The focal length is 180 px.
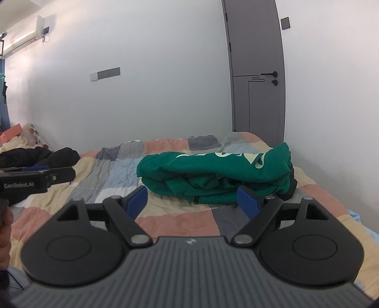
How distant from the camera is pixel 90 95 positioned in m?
1.621

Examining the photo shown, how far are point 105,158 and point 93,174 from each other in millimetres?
150

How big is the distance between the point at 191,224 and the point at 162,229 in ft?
0.219

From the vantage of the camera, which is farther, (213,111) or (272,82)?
(213,111)

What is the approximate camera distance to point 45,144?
63.03 inches

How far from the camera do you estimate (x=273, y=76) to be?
3.823 ft

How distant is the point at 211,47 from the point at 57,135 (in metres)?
2.082

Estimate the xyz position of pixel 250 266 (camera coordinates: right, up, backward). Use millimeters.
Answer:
(17, -36, -43)

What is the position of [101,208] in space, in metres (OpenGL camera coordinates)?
(-0.049, -0.032, -0.081)

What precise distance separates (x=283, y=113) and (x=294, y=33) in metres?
0.601

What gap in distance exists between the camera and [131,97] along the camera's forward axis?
1.744m

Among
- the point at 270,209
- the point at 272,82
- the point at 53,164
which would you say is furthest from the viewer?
the point at 272,82

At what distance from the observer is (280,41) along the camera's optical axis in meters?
0.977

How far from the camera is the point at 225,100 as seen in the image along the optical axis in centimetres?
196.9

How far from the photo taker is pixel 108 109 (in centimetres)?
172.5

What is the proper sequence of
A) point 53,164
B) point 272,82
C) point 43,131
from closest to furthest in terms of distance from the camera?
point 53,164
point 272,82
point 43,131

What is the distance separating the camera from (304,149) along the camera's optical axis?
991mm

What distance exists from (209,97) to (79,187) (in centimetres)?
164.4

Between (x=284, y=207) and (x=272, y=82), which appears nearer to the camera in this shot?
(x=284, y=207)

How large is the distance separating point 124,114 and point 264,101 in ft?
4.646

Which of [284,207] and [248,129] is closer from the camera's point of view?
[284,207]

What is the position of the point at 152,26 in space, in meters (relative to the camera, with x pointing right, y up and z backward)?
(-0.445, 1.320, -1.538)

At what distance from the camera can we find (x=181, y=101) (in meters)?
1.878
